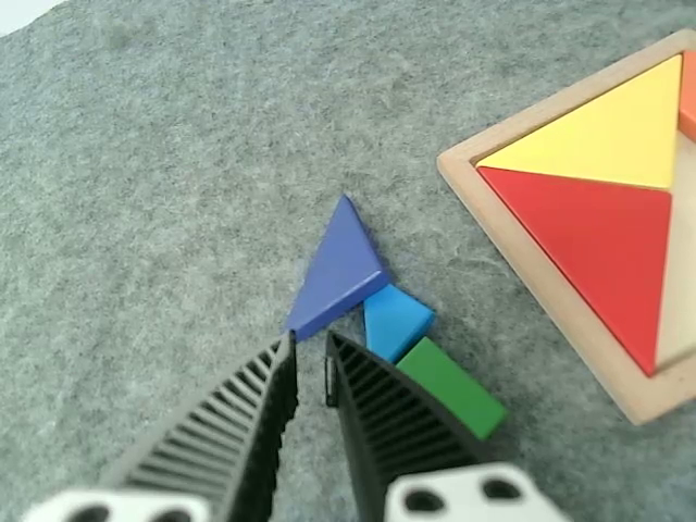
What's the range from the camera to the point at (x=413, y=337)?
0.175 m
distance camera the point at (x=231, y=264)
0.215 m
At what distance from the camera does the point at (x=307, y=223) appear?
0.217 m
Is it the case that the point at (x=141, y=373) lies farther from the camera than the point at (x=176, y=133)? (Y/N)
N
